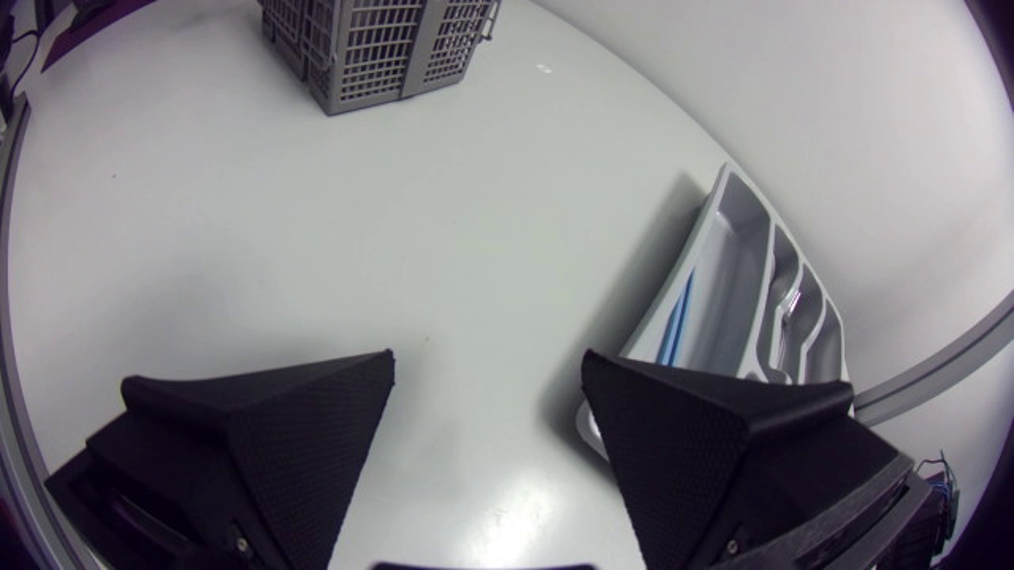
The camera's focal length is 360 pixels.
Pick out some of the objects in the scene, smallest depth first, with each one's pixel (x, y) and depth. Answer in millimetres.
- gray plastic basket: [354, 54]; 204 mm
- gray plastic basket: [282, 21]; 216 mm
- gray cutlery tray: [742, 300]; 264 mm

